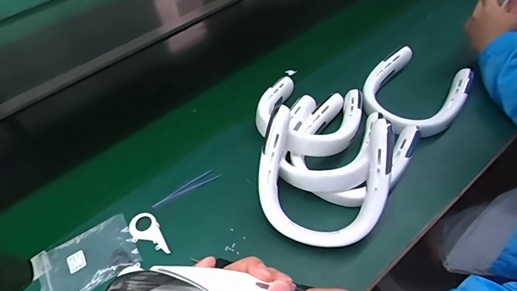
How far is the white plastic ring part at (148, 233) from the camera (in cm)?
57.3
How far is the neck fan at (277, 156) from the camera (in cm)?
53.0
